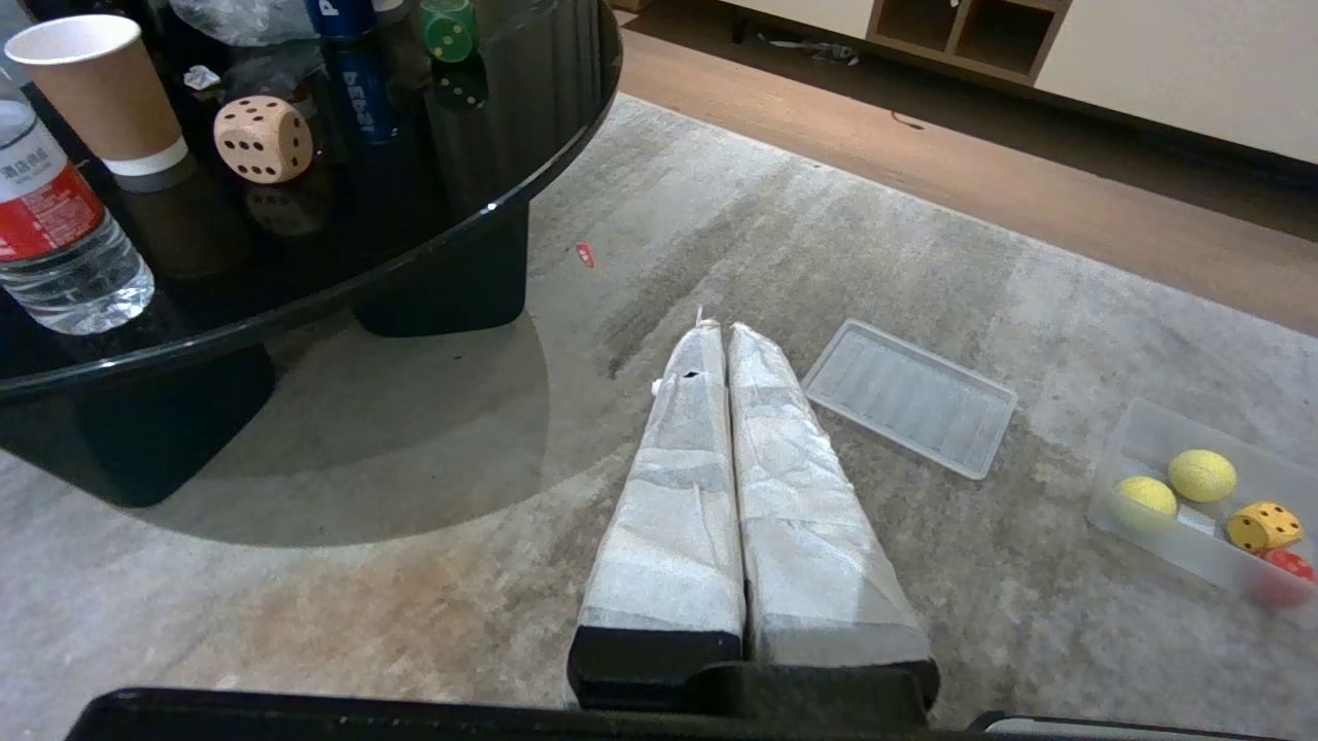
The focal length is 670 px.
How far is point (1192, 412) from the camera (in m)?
0.949
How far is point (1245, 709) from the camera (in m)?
0.690
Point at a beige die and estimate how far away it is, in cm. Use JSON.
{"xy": [263, 135], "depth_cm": 48.5}
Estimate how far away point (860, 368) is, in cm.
98.2
